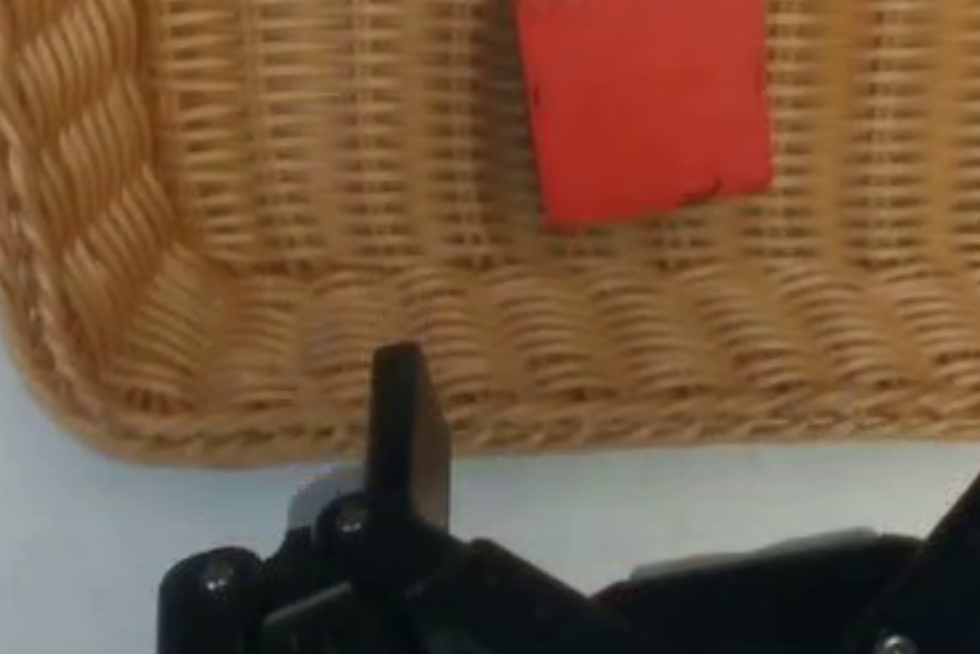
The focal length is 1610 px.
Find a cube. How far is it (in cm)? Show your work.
Position in the image: (641, 70)
Opposite edges: (528, 91), (764, 54)
Size in pixels = √((764 - 528)² + (91 - 54)²) = 239 px
Real size ≈ 5.0 cm
Depth = focal length · real size / size in pixels = 1610 · 5.0 / 239 = 33.7 cm
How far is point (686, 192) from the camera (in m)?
0.35
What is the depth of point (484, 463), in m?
0.45
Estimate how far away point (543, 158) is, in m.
0.34
